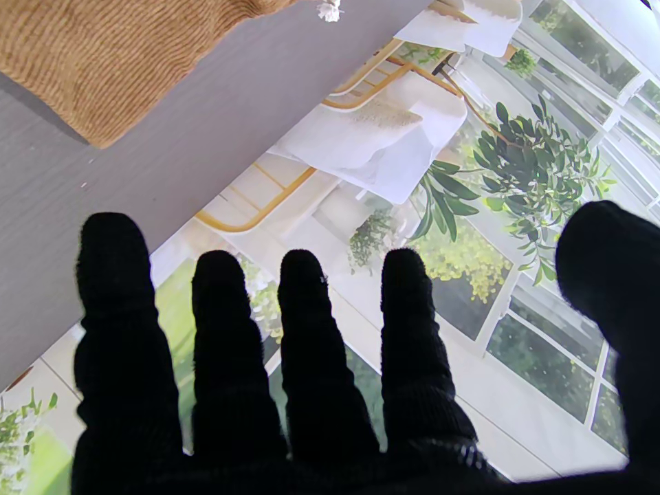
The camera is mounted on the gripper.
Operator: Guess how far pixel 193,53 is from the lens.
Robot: roughly 23.0 centimeters
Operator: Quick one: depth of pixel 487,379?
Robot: roughly 55.8 centimeters
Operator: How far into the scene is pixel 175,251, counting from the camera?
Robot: roughly 47.7 centimeters
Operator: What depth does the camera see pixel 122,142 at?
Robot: roughly 25.1 centimeters
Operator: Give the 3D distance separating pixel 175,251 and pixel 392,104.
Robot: roughly 42.5 centimeters
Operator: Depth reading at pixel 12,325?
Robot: roughly 29.3 centimeters
